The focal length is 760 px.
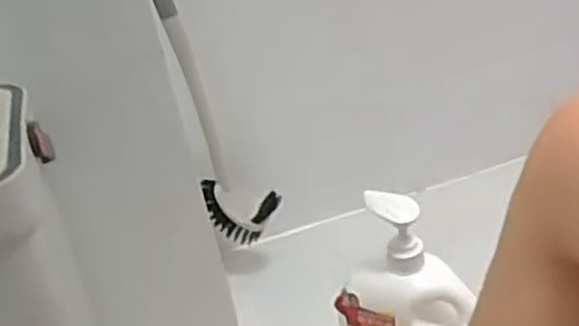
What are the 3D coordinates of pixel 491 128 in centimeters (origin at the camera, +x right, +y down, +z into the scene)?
(33.4, -5.6, 122.5)

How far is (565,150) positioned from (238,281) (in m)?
0.725

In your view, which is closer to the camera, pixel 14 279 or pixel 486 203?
pixel 14 279

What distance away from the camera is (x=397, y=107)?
117.4 cm

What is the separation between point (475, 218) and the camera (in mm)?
1267

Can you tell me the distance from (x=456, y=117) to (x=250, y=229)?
0.384 m

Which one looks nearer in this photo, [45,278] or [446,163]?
[45,278]

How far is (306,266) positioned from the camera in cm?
118.6

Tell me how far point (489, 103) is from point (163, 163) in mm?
516

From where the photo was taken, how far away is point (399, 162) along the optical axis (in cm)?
122.8

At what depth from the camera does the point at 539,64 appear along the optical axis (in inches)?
46.10

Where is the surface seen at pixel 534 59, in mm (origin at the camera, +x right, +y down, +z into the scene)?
(386, -163, 1157)

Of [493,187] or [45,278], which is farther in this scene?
[493,187]

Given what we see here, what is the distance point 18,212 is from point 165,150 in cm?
49.0

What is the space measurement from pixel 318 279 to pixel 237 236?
17.7 centimetres

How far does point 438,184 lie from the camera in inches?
49.02

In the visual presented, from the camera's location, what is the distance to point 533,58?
115.5 centimetres

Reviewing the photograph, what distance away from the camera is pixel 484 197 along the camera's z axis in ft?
4.140

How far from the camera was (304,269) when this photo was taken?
118.6cm

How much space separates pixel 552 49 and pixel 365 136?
1.074 feet

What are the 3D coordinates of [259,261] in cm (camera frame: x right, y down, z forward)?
(-4.2, 14.7, 116.2)
